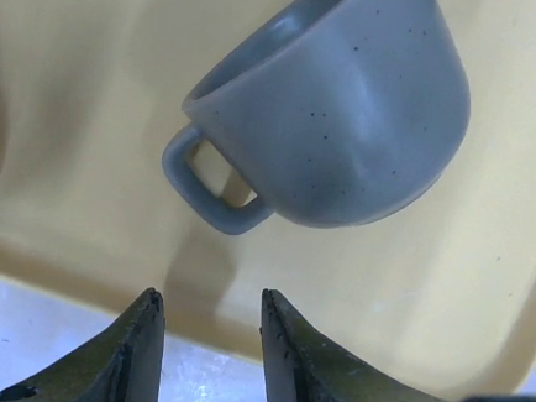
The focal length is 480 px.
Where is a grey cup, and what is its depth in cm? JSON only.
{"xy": [336, 109], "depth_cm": 10.3}
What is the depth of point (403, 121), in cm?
10.7
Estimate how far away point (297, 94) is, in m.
0.101
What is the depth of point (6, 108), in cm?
14.2
